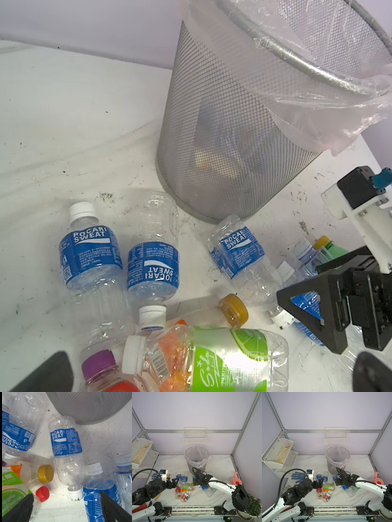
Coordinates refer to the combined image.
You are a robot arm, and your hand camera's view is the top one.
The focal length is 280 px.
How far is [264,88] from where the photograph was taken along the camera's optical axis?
24.7 cm

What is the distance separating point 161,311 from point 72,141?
0.290 metres

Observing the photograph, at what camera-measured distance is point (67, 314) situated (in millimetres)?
331

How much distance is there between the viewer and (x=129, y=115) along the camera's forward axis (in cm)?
52.7

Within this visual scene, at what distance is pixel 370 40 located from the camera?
35.7 centimetres

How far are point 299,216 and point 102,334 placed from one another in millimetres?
399

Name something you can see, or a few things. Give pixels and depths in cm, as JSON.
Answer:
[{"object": "green-label bottle", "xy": [229, 361], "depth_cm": 25.5}]

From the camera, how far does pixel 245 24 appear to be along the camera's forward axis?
0.225m

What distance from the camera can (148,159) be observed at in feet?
1.599

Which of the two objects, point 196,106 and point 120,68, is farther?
point 120,68

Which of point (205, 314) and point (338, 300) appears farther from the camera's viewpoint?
point (205, 314)

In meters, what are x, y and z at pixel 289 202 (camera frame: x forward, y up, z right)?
(0.541, -0.014, 0.188)

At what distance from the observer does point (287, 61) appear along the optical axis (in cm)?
22.3

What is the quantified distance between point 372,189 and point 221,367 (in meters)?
0.208

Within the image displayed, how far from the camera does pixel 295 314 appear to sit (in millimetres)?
279

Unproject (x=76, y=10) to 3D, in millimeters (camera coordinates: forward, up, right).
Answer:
(543, 316, -216)

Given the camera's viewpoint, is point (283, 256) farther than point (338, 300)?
Yes

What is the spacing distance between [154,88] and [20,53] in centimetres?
23.2
